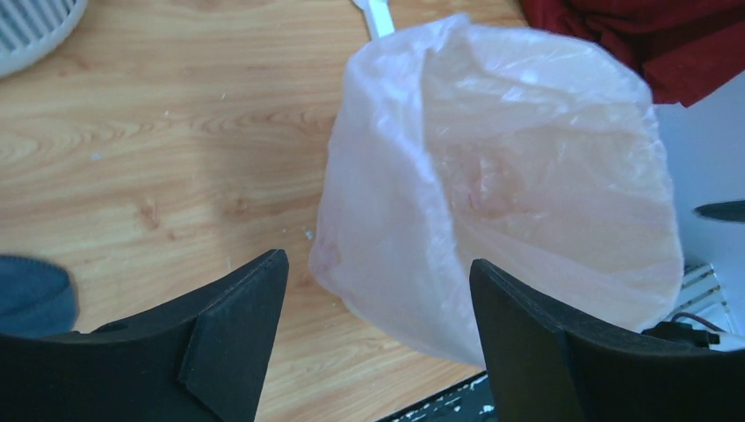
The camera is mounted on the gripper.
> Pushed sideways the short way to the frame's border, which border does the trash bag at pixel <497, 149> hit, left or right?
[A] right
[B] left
A
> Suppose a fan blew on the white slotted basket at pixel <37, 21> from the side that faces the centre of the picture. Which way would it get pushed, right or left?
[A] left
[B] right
A
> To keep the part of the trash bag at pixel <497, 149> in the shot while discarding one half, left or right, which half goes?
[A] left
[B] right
A
